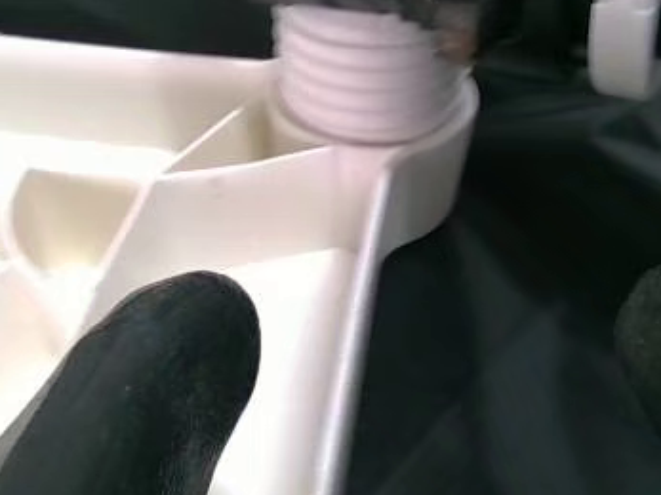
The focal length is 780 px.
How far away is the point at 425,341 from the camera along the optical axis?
0.650 ft

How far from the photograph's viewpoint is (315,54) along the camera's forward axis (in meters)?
0.171

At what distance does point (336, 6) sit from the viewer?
158 mm

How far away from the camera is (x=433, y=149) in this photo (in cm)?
18.9

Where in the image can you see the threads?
(366, 92)

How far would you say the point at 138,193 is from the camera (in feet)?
0.573

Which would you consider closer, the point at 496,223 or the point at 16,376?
the point at 16,376

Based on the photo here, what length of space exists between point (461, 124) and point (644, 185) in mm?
77

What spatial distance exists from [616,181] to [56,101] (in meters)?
0.164

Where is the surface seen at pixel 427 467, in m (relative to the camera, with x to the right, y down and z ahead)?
(0.022, 0.050, 0.175)

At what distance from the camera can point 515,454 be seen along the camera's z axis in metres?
0.178

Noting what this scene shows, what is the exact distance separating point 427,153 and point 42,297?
93mm

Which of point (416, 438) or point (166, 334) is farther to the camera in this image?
point (416, 438)

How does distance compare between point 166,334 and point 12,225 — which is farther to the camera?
point 12,225

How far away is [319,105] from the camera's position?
181 mm

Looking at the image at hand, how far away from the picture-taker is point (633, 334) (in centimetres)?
9.7

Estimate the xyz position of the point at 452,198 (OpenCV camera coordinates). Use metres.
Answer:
(0.034, -0.014, 0.216)
